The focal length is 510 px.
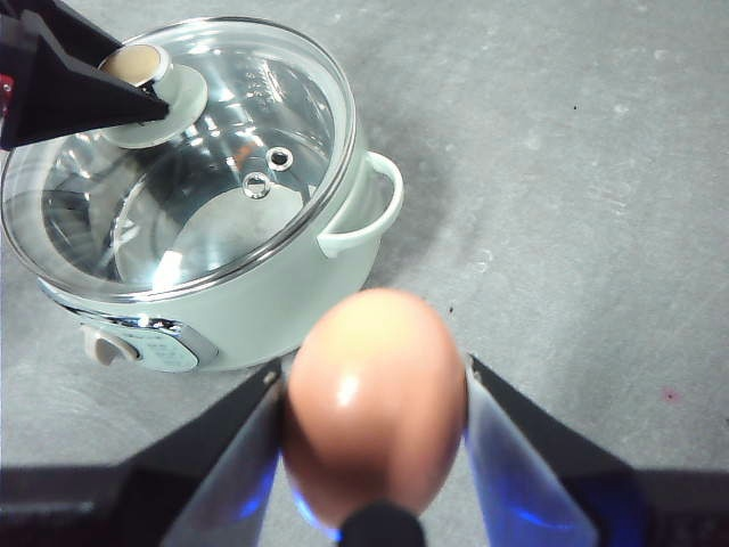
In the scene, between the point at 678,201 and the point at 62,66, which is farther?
the point at 678,201

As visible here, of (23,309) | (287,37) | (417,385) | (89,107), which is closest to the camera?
(417,385)

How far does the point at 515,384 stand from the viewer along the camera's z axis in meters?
0.367

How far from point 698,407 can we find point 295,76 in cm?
35.9

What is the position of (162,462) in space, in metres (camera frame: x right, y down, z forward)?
(-0.033, 0.029, 0.080)

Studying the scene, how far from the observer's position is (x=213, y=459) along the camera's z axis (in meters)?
0.082

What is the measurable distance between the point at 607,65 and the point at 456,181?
20.0cm

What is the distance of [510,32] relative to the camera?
54.8 centimetres

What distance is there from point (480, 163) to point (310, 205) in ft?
0.734

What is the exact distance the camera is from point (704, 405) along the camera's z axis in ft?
1.127

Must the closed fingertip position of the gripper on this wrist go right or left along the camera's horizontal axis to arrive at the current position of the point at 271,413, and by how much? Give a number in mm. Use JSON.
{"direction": "left", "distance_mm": 22}

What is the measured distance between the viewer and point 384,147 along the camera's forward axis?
1.618 feet

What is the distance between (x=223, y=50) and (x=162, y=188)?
0.420 feet

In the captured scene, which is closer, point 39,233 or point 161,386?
point 39,233

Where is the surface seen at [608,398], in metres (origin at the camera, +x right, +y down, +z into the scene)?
(0.161, 0.087, 0.354)

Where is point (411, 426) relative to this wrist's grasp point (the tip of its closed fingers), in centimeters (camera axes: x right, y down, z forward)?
(0.8, 0.5, -3.2)

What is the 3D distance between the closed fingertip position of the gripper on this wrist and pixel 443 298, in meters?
0.281

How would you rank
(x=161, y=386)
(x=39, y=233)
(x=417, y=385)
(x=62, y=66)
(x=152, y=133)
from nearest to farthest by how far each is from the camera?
(x=417, y=385), (x=62, y=66), (x=152, y=133), (x=39, y=233), (x=161, y=386)

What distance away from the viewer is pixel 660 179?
0.433m

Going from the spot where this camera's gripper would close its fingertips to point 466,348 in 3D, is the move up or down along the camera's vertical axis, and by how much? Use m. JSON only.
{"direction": "down", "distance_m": 0.031}

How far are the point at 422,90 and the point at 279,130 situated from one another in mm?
182

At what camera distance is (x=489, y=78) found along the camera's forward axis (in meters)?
0.519

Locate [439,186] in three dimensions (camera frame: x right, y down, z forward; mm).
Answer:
(59, -77, 462)

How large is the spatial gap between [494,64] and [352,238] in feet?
1.067

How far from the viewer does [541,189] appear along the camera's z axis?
1.460 feet

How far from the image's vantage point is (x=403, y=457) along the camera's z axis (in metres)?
0.101
